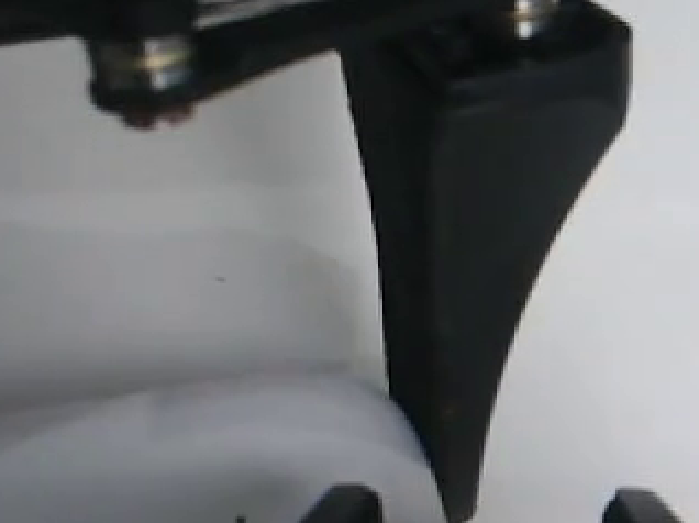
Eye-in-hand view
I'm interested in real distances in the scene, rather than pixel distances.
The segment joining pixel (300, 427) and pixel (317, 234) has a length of six centimetres.
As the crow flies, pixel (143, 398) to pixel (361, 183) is seven centimetres.
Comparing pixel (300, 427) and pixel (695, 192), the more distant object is pixel (695, 192).
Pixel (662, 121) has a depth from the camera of twenty-one centimetres.
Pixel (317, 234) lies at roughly nineteen centimetres from the camera.
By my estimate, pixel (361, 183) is nineteen centimetres from the camera.
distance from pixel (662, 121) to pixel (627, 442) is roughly seven centimetres
